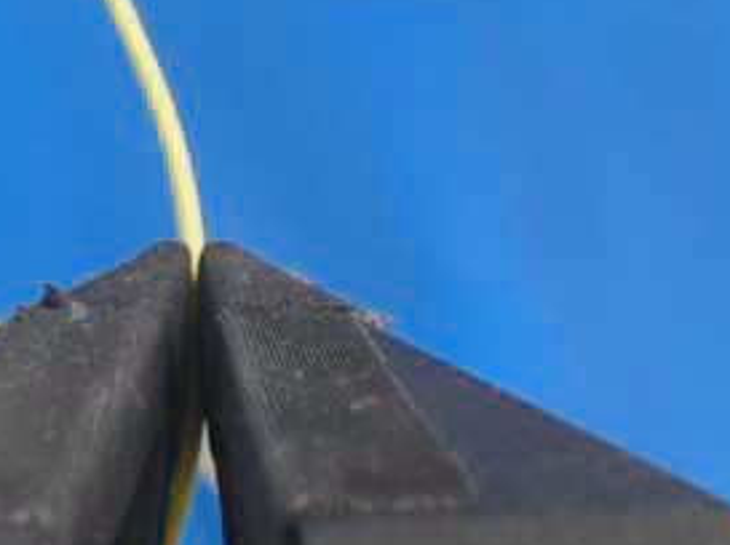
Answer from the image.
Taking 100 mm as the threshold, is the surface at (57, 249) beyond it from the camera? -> yes
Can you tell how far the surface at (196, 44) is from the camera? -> 296 mm
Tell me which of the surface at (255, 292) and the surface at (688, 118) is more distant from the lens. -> the surface at (688, 118)
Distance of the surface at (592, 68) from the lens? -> 317 mm
